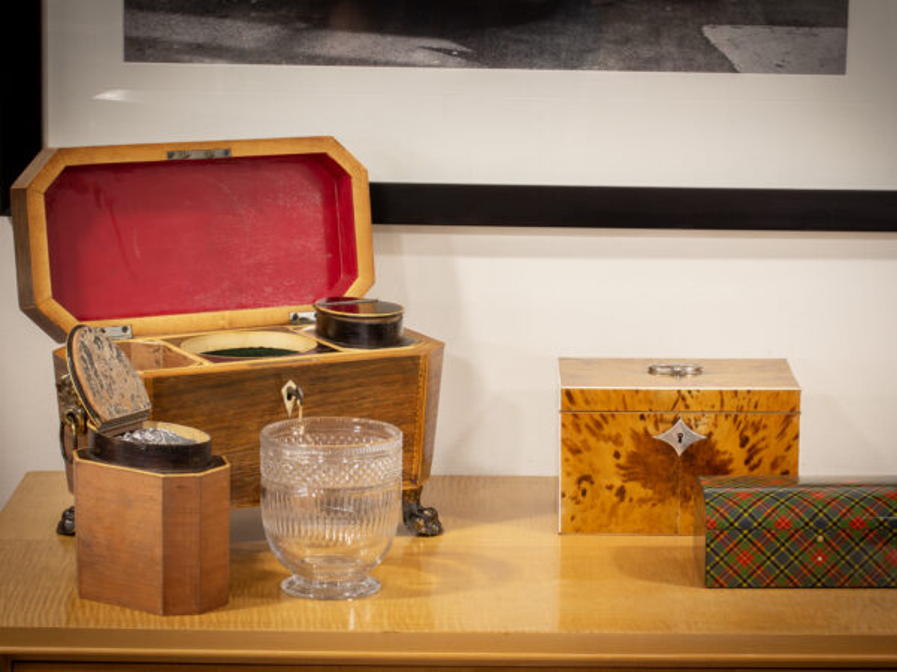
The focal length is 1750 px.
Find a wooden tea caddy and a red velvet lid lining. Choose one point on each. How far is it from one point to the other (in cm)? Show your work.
Wooden tea caddy: pixel (222, 290), depth: about 149.9 cm
Red velvet lid lining: pixel (201, 235), depth: about 149.3 cm
Gap in the image plane: about 5.0 cm
Depth gap = 149.9 - 149.3 = 0.6 cm
Distance = sqrt(gap in the image plane^2 + depth gap^2) = sqrt(5.0^2 + 0.6^2) = 5.0 cm
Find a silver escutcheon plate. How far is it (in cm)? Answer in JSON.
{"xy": [679, 436], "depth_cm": 138.3}
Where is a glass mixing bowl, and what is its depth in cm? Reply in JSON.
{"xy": [331, 502], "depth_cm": 126.1}
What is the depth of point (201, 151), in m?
1.45
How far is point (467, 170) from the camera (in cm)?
156.2
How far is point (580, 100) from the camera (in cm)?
154.9
